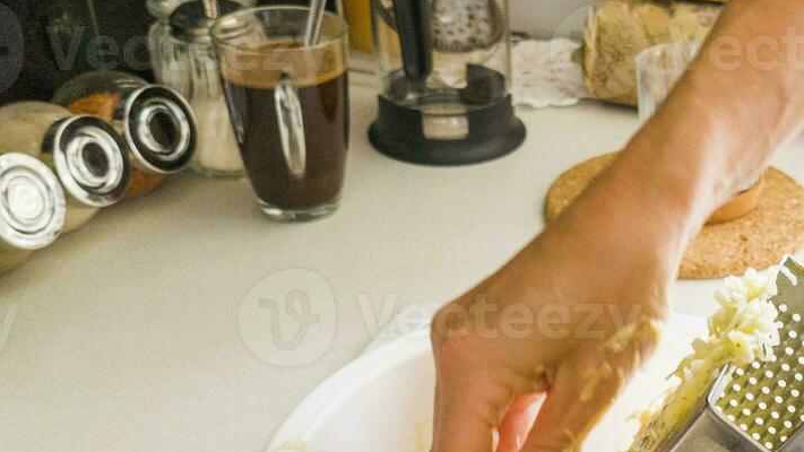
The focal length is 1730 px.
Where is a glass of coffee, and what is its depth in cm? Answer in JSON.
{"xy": [286, 106], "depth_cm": 94.1}
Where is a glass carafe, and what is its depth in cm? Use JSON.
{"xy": [435, 23], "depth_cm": 104.1}
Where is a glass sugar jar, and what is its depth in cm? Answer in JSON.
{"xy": [197, 51], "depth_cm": 100.2}
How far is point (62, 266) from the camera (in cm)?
97.8
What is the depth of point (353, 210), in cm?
100.0
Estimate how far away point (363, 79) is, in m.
1.164
